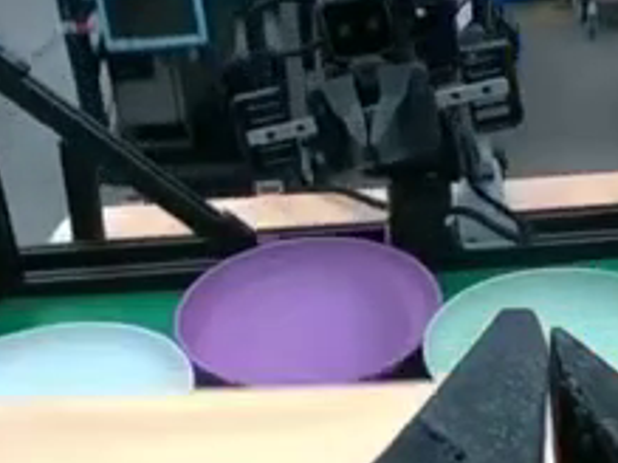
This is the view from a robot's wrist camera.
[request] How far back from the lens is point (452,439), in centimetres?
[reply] Depth: 7.2 cm.
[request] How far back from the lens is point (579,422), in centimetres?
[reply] Depth: 8.3 cm.
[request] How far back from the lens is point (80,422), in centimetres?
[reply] Depth: 37.5 cm.
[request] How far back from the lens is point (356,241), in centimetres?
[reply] Depth: 74.4 cm.
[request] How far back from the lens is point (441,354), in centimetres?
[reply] Depth: 60.7 cm.
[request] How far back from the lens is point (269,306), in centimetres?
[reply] Depth: 71.2 cm.
